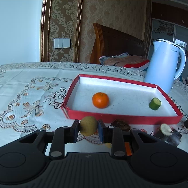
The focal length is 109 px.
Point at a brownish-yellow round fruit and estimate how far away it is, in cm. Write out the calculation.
Pixel: (88, 125)
Endpoints: (88, 116), (88, 136)
Apparent span = 136 − 116 = 20 px
Actual span ≈ 2.7 cm
Distance = focal length × actual span ÷ apparent span = 109 × 2.7 ÷ 20 = 14.7 cm
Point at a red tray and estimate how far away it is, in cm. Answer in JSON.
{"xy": [125, 117], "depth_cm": 21.5}
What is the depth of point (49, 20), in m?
0.691
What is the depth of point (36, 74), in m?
0.430
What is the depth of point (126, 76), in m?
0.502
